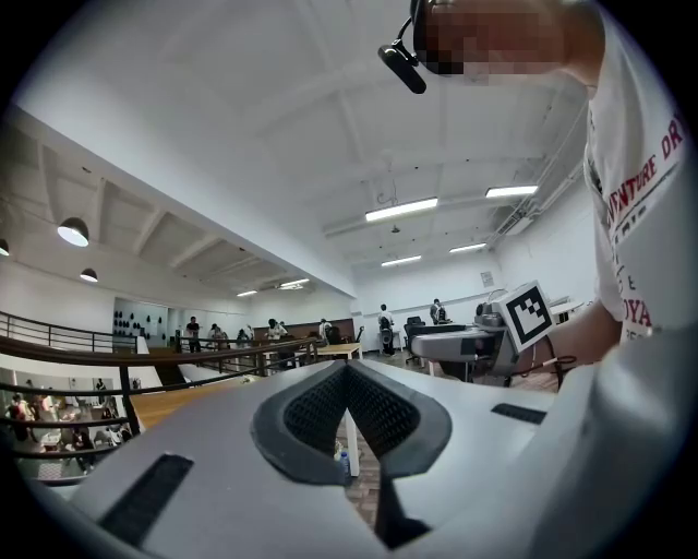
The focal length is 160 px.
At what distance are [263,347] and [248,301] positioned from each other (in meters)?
5.785

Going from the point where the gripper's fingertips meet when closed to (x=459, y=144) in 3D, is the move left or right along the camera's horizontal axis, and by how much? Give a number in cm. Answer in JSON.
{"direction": "right", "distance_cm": 180.3}

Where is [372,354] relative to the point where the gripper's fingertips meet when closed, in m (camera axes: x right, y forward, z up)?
(0.895, 5.315, -2.514)

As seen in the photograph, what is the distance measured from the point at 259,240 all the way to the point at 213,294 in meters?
5.394

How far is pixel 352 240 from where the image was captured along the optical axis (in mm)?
4478

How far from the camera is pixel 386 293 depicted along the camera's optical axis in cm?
582.7

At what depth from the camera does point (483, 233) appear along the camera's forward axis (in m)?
4.562

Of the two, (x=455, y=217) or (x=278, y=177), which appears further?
(x=455, y=217)

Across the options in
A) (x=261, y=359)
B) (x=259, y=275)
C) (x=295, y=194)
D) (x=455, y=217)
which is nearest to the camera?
(x=261, y=359)

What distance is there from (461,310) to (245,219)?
6579mm

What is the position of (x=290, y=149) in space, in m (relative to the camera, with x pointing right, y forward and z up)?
(-0.834, 2.000, 1.972)

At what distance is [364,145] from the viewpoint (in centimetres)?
205.8

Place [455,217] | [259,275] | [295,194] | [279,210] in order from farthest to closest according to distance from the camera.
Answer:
[259,275] > [455,217] > [295,194] > [279,210]

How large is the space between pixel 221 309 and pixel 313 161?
238.40 inches

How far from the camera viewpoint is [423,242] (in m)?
4.991

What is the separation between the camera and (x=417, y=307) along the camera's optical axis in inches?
217.06

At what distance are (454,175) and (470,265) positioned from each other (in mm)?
4096

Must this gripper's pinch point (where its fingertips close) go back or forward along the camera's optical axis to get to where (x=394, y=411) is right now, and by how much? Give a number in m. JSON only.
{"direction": "back", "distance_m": 0.046}

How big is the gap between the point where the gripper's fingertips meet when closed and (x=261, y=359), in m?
1.923

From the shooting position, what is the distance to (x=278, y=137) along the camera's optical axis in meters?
1.778

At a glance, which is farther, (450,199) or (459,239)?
(459,239)

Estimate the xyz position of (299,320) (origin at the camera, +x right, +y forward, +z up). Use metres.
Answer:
(-1.754, 5.894, -1.473)

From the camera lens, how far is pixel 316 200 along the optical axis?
3.078 m

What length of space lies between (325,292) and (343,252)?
5.975ft

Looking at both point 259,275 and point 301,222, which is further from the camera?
point 259,275

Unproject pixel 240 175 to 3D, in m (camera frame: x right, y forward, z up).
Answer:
(-1.265, 1.562, 1.263)

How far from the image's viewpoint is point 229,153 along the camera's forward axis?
1379 mm
